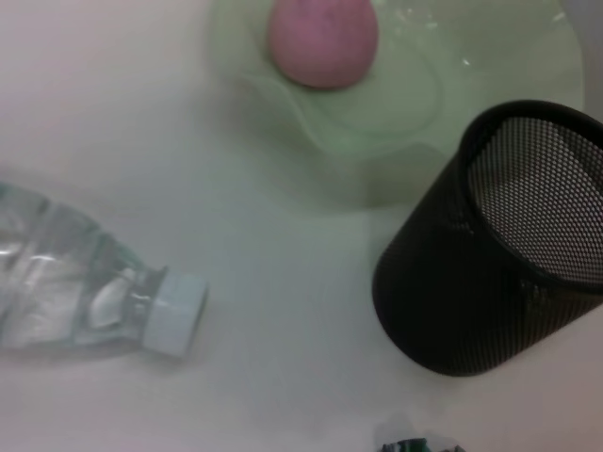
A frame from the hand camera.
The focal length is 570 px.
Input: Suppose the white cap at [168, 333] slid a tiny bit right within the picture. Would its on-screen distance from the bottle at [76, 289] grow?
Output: yes
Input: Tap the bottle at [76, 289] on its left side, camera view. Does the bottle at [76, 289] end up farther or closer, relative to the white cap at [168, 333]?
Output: closer
